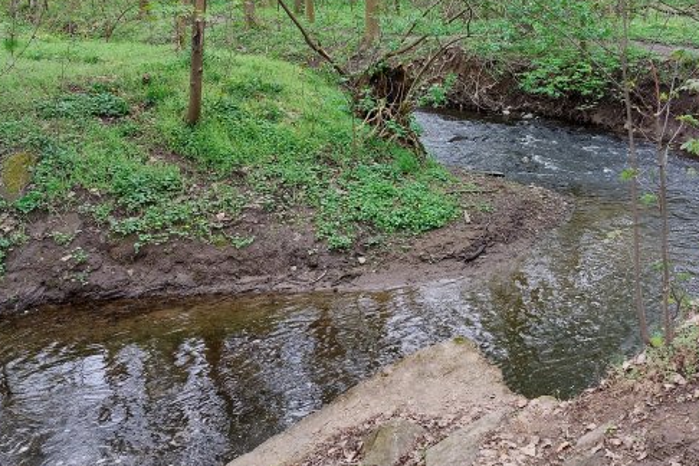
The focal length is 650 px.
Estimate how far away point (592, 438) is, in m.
3.732
